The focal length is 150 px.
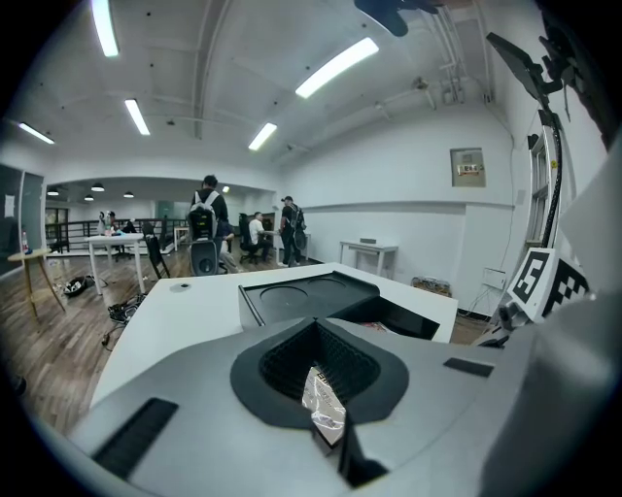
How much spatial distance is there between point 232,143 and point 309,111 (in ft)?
8.11

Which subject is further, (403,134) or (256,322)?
(403,134)

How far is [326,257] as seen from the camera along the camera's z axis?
3.38 meters

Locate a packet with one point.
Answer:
[325,407]

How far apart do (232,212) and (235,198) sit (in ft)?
1.51

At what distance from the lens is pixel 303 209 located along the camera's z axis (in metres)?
3.92

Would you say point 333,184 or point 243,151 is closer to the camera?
point 333,184

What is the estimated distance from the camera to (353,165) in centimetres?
261.9

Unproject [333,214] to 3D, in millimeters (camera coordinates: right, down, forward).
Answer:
(465, -722, 3143)

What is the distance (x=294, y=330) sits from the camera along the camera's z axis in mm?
85

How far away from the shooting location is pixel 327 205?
10.585ft

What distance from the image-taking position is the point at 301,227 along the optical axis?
3164mm

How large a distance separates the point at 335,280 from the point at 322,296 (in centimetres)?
9.3

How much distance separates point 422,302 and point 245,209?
5276mm

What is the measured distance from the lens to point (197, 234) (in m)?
1.45

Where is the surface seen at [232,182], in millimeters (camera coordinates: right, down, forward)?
(-2319, -1899, 3773)

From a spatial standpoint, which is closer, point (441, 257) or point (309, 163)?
point (441, 257)

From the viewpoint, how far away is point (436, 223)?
1682 millimetres
